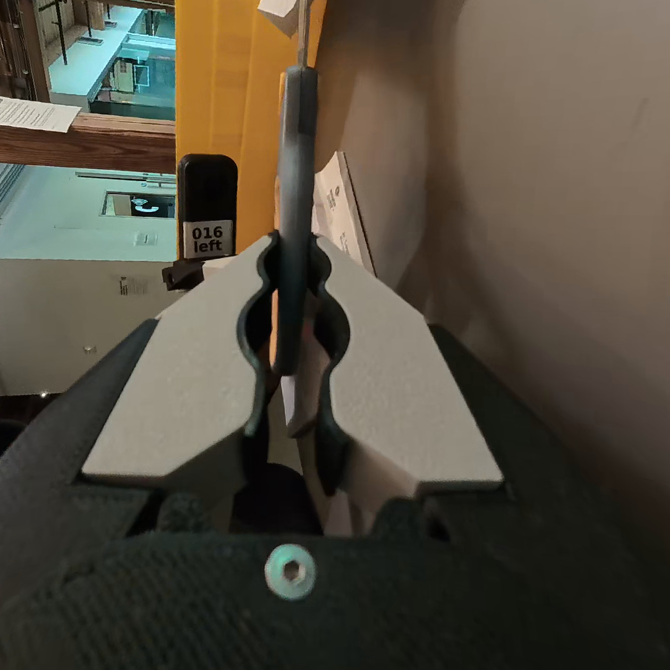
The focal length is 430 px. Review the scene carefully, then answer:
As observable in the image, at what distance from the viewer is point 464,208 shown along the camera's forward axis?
151mm

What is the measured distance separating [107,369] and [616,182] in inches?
4.58

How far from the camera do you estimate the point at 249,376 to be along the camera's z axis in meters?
0.081

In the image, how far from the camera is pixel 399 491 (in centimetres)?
7.0

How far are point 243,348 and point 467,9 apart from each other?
144mm

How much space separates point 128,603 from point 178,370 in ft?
0.129

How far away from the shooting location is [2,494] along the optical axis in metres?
0.061

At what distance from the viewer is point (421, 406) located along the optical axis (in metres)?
0.079

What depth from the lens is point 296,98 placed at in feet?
0.378

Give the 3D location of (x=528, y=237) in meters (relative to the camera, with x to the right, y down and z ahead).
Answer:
(0.054, -0.029, 0.125)

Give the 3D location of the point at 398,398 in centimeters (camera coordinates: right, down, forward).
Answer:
(1.1, 1.1, 8.0)

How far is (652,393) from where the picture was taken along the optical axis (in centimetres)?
9.8

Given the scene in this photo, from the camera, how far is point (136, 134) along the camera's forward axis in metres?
1.528

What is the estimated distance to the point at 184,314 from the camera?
3.66 inches

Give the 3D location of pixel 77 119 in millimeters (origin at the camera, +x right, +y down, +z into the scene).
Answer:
(-1020, -853, 1497)
